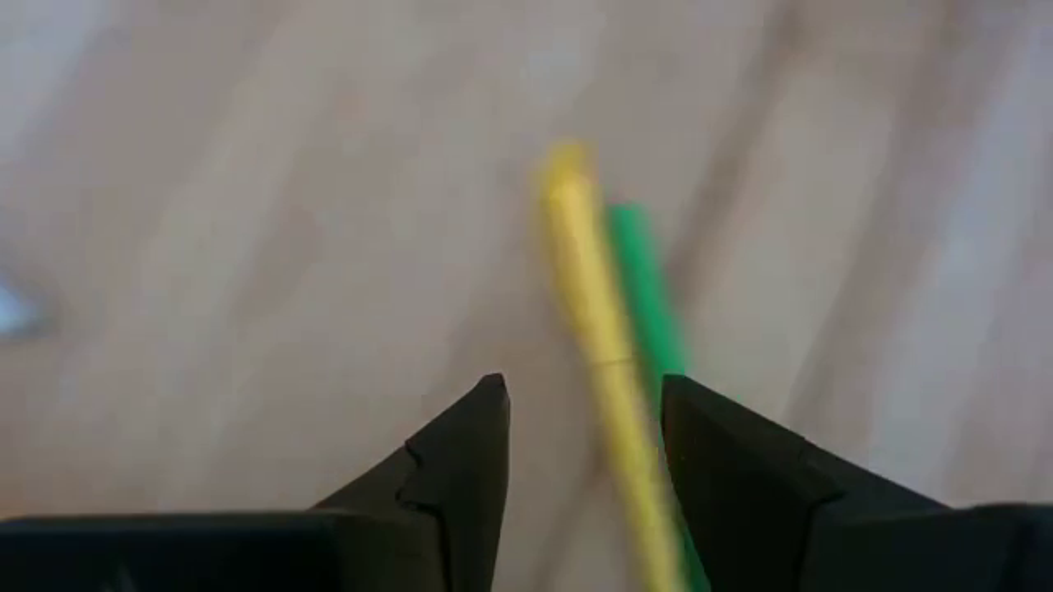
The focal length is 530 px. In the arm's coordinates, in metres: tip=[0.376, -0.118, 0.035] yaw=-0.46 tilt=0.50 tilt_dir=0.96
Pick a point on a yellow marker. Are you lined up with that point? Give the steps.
Yellow marker: at (596, 329)
Spot straight below the gripper: (558, 391)
Offset right in the picture ≈ 0.009 m
Offset up in the picture ≈ 0.016 m
Picture right, in the arm's axes = (cos(yaw), sin(yaw)) = (cos(-0.46), sin(-0.46)) = (0.896, -0.444)
Picture up, in the arm's axes = (-sin(yaw), cos(yaw)) = (0.444, 0.896)
Move = offset right · picture right + offset up · picture up = 0.009 · (0.896, -0.444) + 0.016 · (0.444, 0.896) = (0.015, 0.010) m
Target = tip + move = (0.376, -0.118) + (0.015, 0.010) = (0.391, -0.108) m
Distance to move = √(0.015² + 0.010²) = 0.018 m
Lined up (within 0.02 m)? 0.018 < 0.02, so yes
